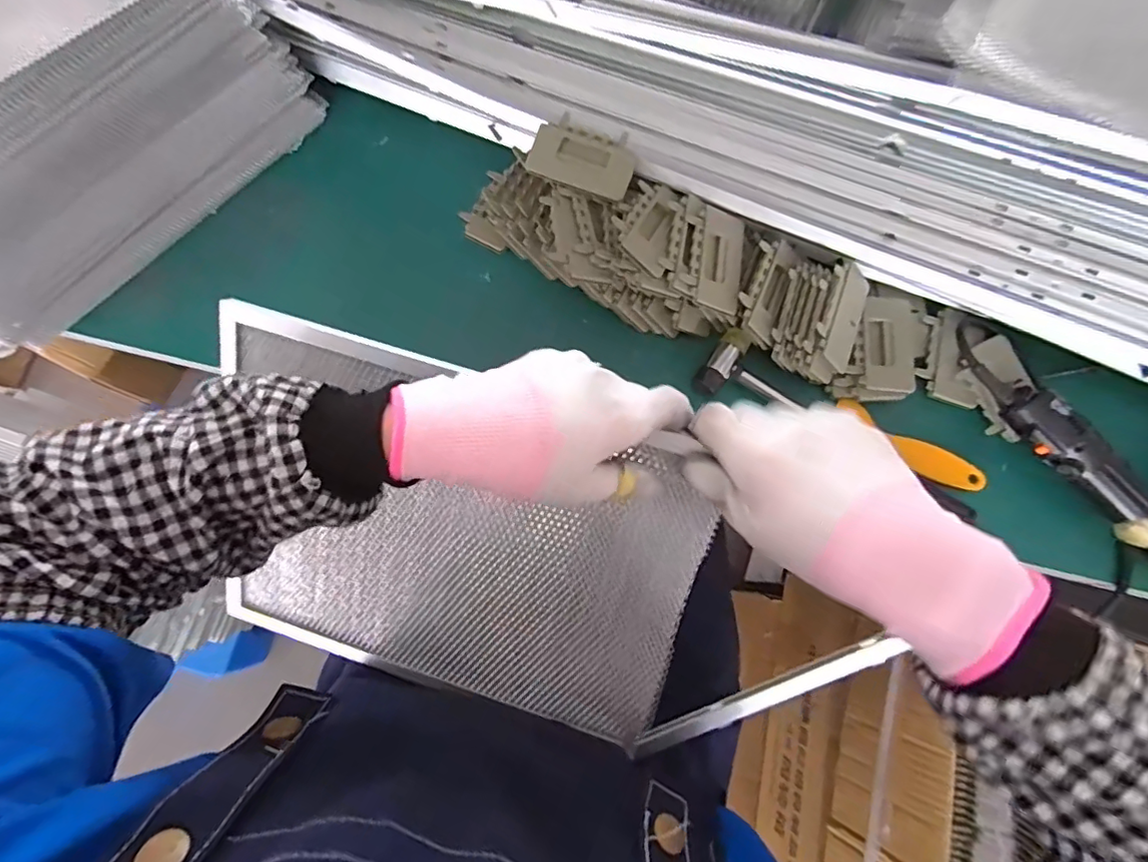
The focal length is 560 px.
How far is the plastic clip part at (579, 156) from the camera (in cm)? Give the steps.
Opposite edges: (533, 142), (631, 181)
Actual span ≈ 8.6 cm
Span in the image = √((631 − 533)² + (181 − 142)²) = 105 px
Distance from the camera = focal length × actual span / span in the image = 560 × 8.6 / 105 = 45.9 cm
